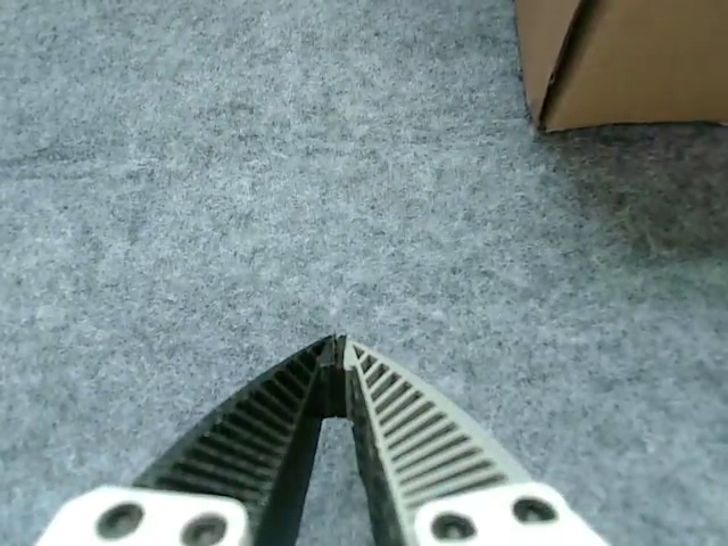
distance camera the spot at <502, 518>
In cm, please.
7.2

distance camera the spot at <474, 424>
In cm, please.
9.3

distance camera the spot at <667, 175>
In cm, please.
14.2

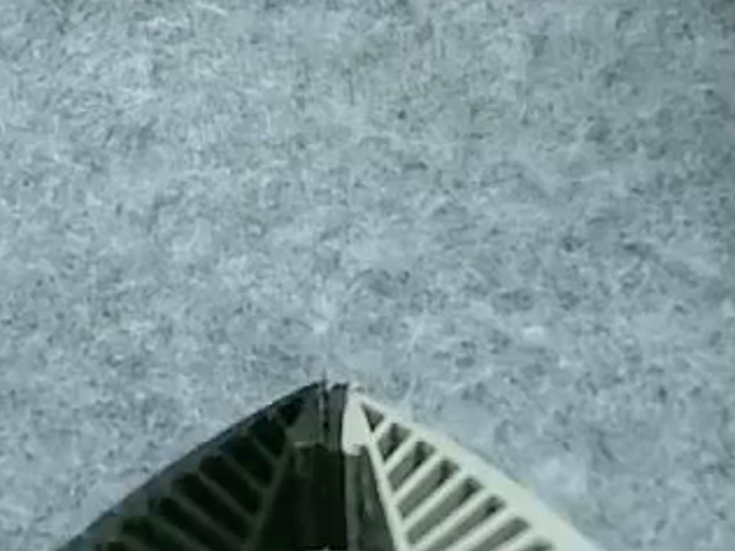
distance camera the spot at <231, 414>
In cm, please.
14.2

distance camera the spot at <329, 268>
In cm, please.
14.5

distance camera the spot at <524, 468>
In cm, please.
13.5

